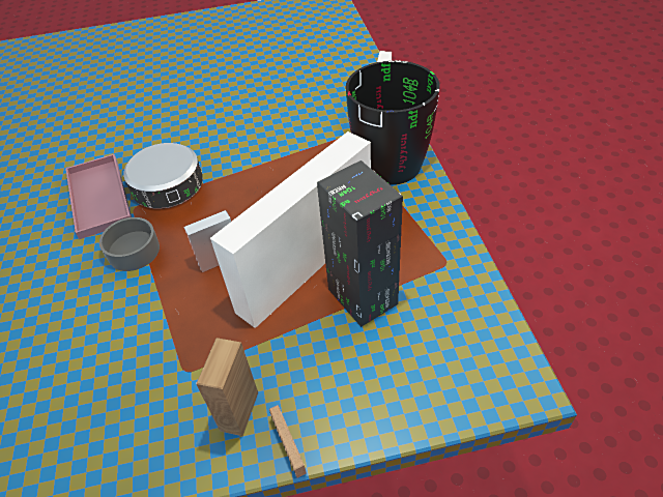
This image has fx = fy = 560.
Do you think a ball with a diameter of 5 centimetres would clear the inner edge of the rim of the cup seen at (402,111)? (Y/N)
Y
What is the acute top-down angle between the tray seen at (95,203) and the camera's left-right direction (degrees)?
~67°
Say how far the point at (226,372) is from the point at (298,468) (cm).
~9 centimetres
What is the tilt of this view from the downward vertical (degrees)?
~42°
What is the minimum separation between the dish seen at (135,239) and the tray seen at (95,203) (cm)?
~2 centimetres
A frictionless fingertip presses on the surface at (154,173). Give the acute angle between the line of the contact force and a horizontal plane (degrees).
~90°
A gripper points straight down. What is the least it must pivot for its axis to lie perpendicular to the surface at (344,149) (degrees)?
~0°
